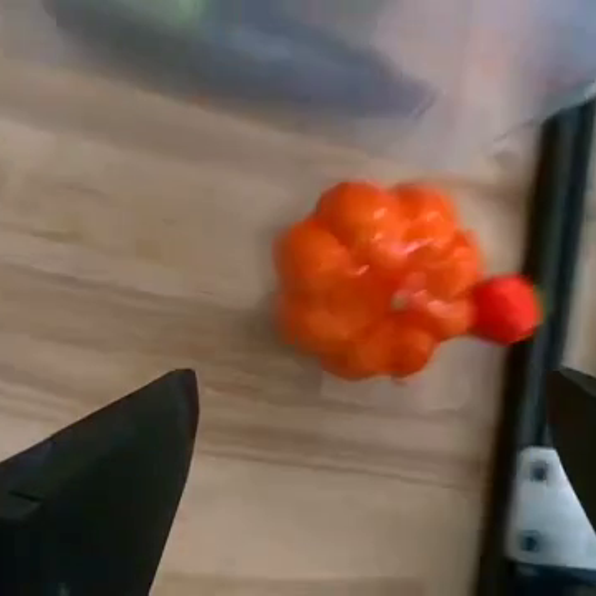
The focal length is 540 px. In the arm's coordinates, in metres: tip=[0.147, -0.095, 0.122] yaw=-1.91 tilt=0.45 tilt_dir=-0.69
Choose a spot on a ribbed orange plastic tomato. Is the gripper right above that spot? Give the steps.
Ribbed orange plastic tomato: pixel (381, 277)
Going straight down, the gripper lands at: (316, 363)
Error right in the image ≈ 0.021 m
Error up in the image ≈ 0.032 m
Image right, in the arm's axes = (cos(yaw), sin(yaw)) = (cos(-1.91), sin(-1.91)) = (-0.333, -0.943)
Image up, in the arm's axes = (-sin(yaw), cos(yaw)) = (0.943, -0.333)
Move = error right * image right + error up * image up = 0.021 * (-0.333, -0.943) + 0.032 * (0.943, -0.333) = (0.023, -0.030) m
Target = tip + move = (0.147, -0.095) + (0.023, -0.030) = (0.170, -0.125) m
Length of the move = sqrt(0.023^2 + (-0.030)^2) = 0.038 m
Lined up (within 0.02 m)? 0.038 >= 0.02, so no
